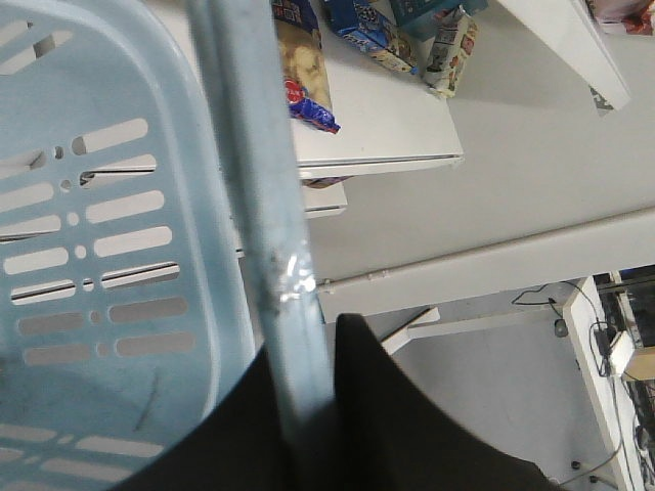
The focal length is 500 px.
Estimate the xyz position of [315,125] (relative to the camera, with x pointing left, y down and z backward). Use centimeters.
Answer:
(0.0, -12.5, -64.3)

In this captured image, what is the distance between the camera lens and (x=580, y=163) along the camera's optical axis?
1.042m

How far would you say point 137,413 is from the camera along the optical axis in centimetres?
24.9

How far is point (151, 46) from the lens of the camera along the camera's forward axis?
21.6 centimetres

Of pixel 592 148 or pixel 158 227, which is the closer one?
pixel 158 227

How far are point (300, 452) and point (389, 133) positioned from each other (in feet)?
2.627

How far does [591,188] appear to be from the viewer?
3.422 feet

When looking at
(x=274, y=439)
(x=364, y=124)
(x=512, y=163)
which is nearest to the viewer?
(x=274, y=439)

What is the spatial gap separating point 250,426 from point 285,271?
23mm

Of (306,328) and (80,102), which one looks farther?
(80,102)

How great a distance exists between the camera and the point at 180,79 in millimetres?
223

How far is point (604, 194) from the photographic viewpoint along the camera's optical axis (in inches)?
41.01

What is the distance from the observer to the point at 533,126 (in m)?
1.044

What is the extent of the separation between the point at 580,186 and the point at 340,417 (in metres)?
1.108

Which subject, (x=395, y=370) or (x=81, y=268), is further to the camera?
(x=81, y=268)

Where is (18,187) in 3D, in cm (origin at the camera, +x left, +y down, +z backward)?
(15.2, -1.8, -26.1)

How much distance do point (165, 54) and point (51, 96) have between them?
0.056 meters

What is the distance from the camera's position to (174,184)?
0.224 metres

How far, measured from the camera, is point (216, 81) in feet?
0.246

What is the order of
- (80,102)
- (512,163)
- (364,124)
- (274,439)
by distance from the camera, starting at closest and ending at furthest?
(274,439), (80,102), (364,124), (512,163)

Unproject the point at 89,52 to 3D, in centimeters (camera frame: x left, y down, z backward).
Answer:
(9.5, -7.2, -21.4)

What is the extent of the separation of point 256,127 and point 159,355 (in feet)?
0.626

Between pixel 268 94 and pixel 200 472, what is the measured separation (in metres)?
0.052
